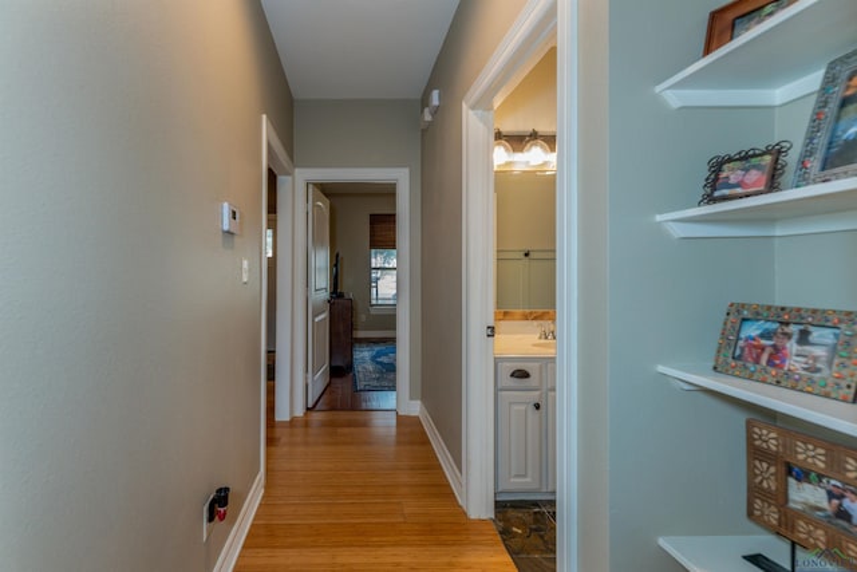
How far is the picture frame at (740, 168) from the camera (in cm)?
94.1
